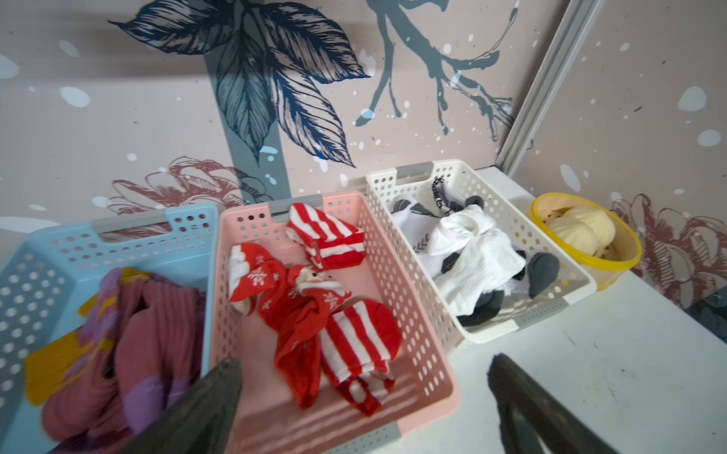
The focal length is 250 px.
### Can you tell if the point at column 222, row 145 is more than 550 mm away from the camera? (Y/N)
N.

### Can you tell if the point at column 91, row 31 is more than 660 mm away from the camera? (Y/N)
N.

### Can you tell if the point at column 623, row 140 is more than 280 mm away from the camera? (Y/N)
Y.

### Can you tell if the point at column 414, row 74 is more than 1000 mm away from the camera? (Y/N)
N.

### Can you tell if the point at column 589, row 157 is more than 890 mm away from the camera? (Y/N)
N.

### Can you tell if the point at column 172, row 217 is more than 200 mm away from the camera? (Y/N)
Y.

